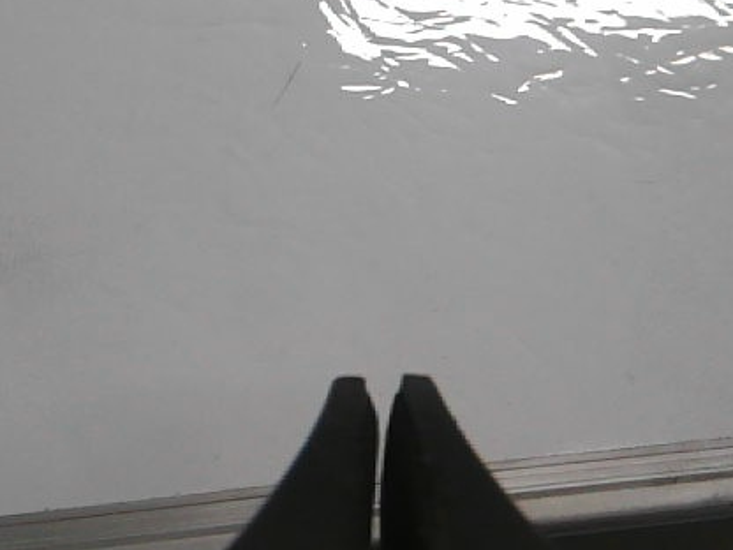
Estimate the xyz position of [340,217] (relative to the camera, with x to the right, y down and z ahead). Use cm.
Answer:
(-0.8, -1.7, 25.5)

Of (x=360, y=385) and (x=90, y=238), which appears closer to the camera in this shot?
(x=360, y=385)

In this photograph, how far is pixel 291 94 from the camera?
0.26 meters

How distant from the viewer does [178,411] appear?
24.1 centimetres

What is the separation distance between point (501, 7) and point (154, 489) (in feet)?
0.58

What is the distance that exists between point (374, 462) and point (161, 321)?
0.17 metres

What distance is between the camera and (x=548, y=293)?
0.824ft

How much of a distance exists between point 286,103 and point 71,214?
70mm

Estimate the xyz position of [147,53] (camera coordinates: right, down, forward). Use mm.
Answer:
(-68, -68, 265)

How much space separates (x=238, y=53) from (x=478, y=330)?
0.368ft

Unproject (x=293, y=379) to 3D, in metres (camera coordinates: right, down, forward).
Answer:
(-0.020, 0.029, 0.244)

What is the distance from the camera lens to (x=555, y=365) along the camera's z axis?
0.25m

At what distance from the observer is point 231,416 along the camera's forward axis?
9.48 inches

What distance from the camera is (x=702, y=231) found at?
25.7cm

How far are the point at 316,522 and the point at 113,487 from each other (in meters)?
0.17

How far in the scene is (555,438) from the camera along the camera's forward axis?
9.56 inches

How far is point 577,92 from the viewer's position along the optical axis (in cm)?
26.6

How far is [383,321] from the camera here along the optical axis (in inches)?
9.77

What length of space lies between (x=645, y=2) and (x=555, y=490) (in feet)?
0.51

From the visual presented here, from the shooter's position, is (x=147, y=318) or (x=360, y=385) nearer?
(x=360, y=385)
